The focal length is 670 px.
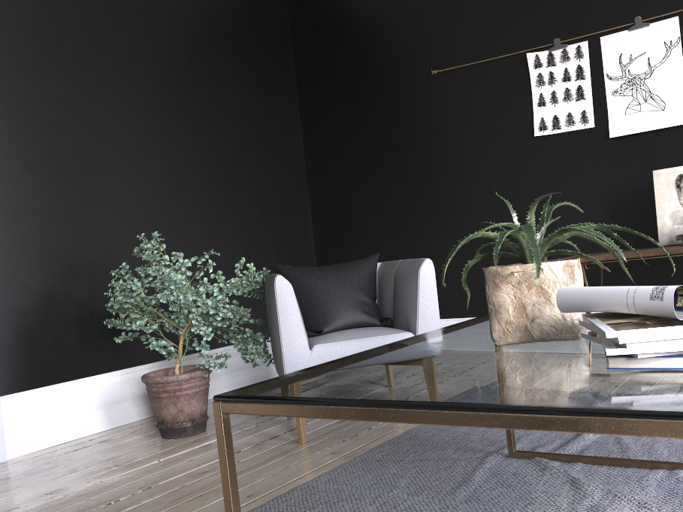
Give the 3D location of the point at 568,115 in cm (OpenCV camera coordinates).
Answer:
(149, -92, 439)

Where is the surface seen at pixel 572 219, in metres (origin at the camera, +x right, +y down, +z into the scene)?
(1.54, -0.24, 4.41)

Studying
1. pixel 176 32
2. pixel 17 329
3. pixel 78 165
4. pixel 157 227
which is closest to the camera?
pixel 17 329

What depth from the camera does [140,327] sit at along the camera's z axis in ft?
11.5

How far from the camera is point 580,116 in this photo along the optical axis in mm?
4339

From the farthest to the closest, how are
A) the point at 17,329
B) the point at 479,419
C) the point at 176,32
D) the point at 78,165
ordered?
the point at 176,32
the point at 78,165
the point at 17,329
the point at 479,419

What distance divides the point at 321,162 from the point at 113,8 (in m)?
2.00

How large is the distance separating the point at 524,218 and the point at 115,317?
277 centimetres

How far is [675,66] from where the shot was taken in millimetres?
3995

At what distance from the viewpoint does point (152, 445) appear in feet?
11.2

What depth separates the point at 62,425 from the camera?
3.72m

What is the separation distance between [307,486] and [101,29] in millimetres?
3201

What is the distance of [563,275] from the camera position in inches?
61.3

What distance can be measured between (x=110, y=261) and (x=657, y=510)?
3.30 meters

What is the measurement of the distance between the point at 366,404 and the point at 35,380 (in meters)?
3.07

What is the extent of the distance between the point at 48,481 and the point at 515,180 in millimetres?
3379

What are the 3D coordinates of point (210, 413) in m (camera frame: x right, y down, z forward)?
(-0.81, 0.96, 4.08)

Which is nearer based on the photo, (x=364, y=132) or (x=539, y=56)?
(x=539, y=56)

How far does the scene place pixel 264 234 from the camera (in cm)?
523

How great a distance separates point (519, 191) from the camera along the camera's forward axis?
4.61m

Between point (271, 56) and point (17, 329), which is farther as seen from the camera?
point (271, 56)

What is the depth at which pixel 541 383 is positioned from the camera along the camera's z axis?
3.68 ft

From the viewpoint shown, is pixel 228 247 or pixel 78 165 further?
pixel 228 247
